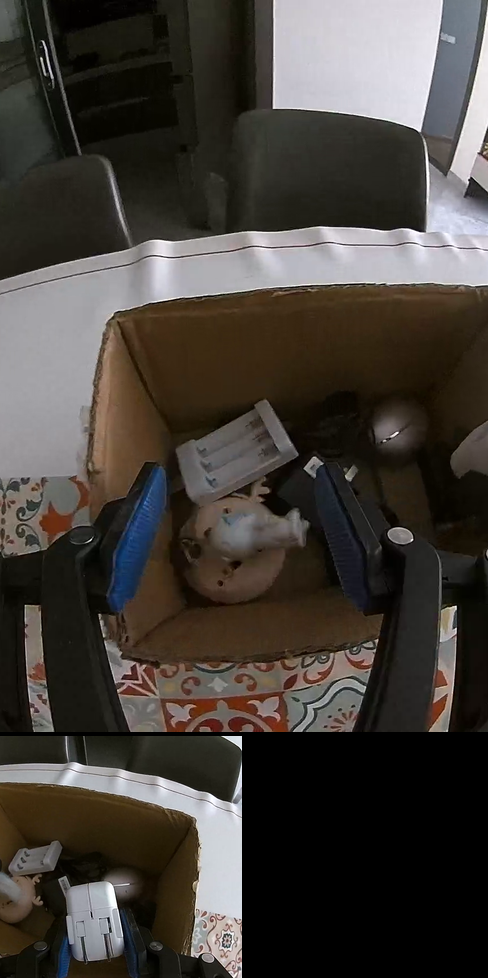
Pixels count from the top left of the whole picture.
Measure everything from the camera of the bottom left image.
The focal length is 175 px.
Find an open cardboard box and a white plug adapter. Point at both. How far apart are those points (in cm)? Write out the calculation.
Open cardboard box: pixel (179, 848), depth ≈ 15.9 cm
White plug adapter: pixel (89, 899), depth ≈ 9.4 cm
Difference across the image ≈ 9.3 cm
Depth difference = 15.9 - 9.4 = 6.5 cm
Distance = √(difference across the image² + depth difference²) = √(9.3² + 6.5²) = 11.3 cm
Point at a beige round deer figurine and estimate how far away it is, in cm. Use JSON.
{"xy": [12, 908], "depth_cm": 20.8}
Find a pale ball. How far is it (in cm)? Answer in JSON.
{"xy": [123, 884], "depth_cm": 22.7}
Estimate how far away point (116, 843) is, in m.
0.20
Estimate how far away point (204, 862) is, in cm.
27.6
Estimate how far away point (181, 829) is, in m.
0.14
